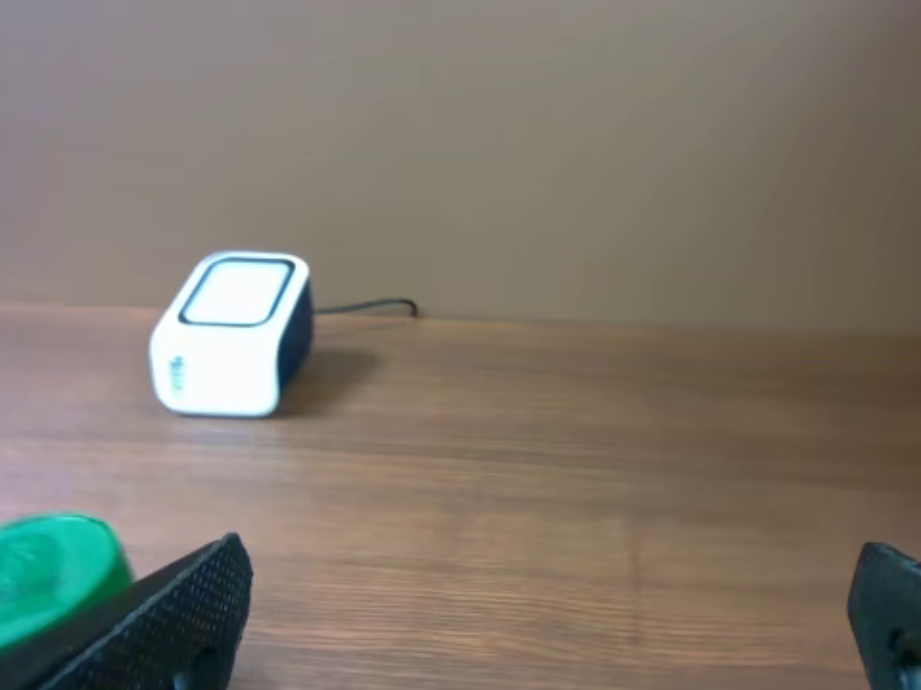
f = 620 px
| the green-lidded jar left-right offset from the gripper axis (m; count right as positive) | -0.18 |
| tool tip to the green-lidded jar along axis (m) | 0.09 |
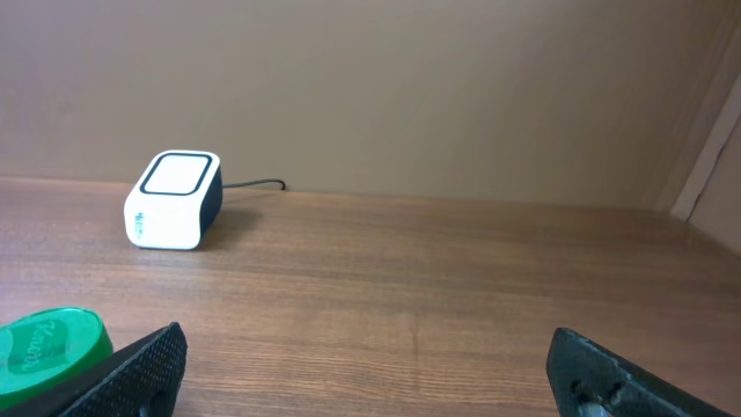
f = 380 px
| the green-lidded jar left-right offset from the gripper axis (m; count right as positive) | -0.18 |
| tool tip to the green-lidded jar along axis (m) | 0.09 |
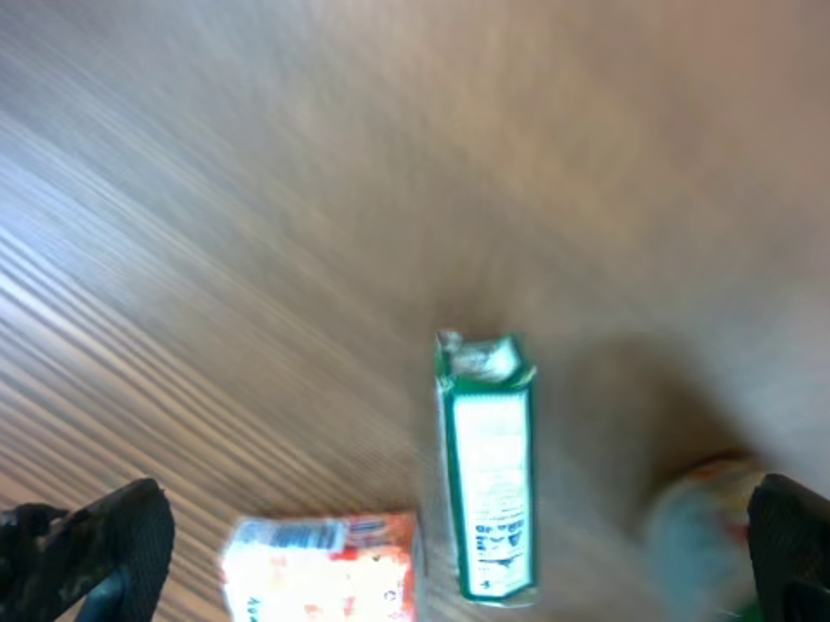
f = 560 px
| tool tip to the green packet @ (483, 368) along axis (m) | 0.06 |
